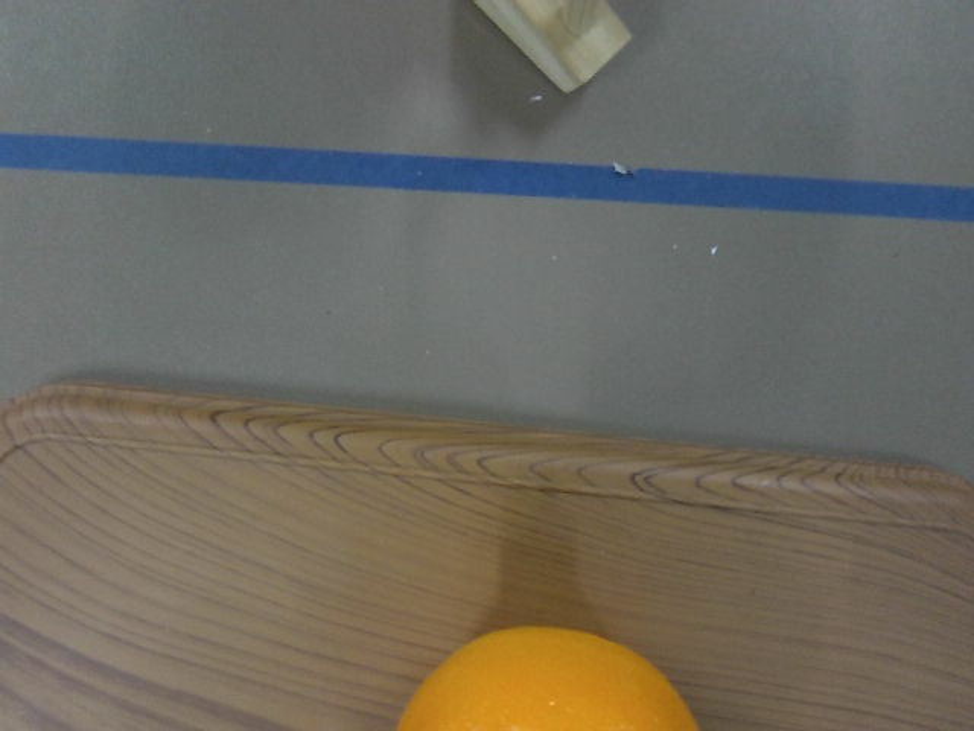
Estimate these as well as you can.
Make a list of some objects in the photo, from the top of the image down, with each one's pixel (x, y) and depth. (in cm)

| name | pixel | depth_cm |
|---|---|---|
| light wooden block | [569, 40] | 18.6 |
| blue tape strip | [17, 151] | 20.4 |
| brown wooden tray | [168, 561] | 19.1 |
| orange fruit | [530, 678] | 15.4 |

